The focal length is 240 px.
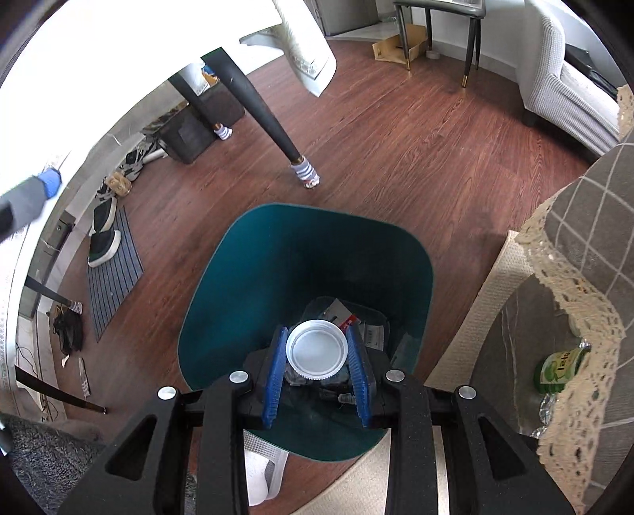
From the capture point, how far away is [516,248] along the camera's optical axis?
1.279 feet

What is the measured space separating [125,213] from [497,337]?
4.472ft

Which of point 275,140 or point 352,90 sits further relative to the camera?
point 352,90

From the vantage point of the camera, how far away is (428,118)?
2.162 ft

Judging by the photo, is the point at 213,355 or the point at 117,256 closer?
the point at 213,355

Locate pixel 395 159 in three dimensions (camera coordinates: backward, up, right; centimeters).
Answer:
(-61.0, 30.2, 22.3)

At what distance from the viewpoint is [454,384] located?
365 mm

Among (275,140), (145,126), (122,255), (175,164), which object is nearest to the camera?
(275,140)

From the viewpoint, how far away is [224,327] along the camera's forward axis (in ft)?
0.957

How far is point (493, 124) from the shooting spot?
0.595 meters

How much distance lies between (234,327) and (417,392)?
28.7cm

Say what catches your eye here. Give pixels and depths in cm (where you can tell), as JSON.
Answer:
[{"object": "white lid", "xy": [317, 350], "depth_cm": 12.0}, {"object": "open teal bin", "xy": [246, 285], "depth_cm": 31.5}, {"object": "lace cloth", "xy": [574, 309]}, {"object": "green bottle", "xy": [560, 370]}]

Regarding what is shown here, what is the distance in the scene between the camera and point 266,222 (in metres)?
0.280

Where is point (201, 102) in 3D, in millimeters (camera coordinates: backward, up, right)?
(-663, 598, -417)

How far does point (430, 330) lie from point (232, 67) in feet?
2.046

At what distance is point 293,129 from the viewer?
2.523 ft

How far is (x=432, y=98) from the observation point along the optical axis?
0.708 m

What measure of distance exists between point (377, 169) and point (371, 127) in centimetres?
20.5
